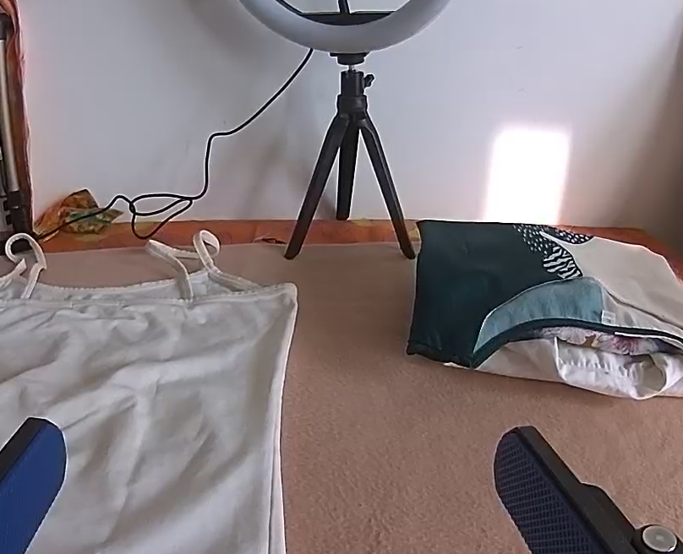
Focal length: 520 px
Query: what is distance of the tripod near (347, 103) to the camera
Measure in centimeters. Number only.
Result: 51.4
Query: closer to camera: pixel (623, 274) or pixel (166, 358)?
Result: pixel (166, 358)
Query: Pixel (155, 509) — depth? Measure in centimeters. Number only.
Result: 24.7
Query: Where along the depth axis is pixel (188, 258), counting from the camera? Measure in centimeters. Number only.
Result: 54.2
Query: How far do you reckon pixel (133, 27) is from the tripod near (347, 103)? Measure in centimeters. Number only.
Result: 27.3
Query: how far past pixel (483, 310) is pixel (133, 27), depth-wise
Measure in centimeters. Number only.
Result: 15.6
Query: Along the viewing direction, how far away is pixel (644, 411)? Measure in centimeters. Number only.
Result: 33.8
